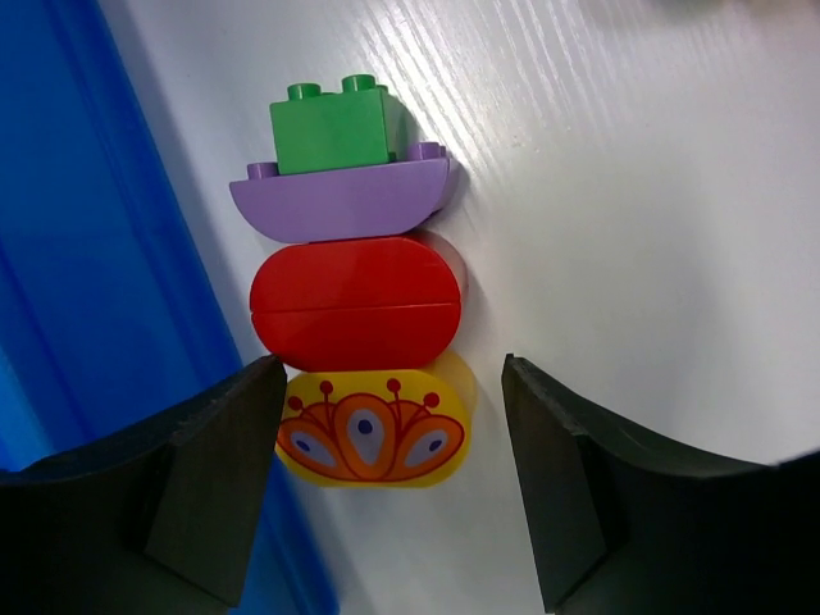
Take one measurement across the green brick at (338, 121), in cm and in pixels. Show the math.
Real size ~ 1.9 cm
Endpoints: (335, 93), (345, 167)
Size in pixels = sqrt((345 - 335)**2 + (167 - 93)**2) = 75 px
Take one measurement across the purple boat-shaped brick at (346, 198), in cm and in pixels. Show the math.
Real size ~ 1.9 cm
Endpoints: (343, 169), (351, 237)
Size in pixels = sqrt((351 - 343)**2 + (237 - 169)**2) = 68 px
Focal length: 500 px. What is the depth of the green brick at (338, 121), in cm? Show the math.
Depth = focal length * real size / size in pixels = 500 * 1.9 / 75 = 12.7 cm
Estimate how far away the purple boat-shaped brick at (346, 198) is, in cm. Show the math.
Depth = focal length * real size / size in pixels = 500 * 1.9 / 68 = 14.0 cm
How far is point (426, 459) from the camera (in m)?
0.149
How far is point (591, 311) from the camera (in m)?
0.161
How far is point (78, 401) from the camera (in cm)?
12.5
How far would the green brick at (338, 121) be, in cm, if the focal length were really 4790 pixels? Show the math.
Depth = focal length * real size / size in pixels = 4790 * 1.9 / 75 = 121.3 cm
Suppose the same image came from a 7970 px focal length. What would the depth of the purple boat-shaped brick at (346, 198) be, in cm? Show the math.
Depth = focal length * real size / size in pixels = 7970 * 1.9 / 68 = 222.7 cm
